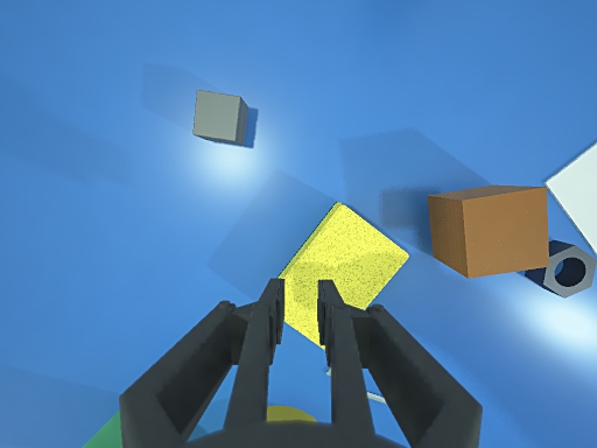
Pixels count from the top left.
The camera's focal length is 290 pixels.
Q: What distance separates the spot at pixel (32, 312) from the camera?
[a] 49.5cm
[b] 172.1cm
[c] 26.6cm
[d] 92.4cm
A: [c] 26.6cm
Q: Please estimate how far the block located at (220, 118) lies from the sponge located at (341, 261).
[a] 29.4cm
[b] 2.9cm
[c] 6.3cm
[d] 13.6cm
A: [d] 13.6cm
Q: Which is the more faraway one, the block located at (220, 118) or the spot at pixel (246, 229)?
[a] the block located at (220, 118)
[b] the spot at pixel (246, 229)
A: [b] the spot at pixel (246, 229)
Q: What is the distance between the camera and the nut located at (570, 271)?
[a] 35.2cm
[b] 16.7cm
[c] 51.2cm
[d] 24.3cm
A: [d] 24.3cm
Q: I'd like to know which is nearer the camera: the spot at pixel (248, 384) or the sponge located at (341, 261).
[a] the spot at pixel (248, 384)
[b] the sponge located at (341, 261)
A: [a] the spot at pixel (248, 384)
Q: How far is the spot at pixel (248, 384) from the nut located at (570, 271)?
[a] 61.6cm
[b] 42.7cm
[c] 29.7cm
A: [c] 29.7cm
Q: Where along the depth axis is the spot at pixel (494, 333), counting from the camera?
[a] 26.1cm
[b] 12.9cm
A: [a] 26.1cm
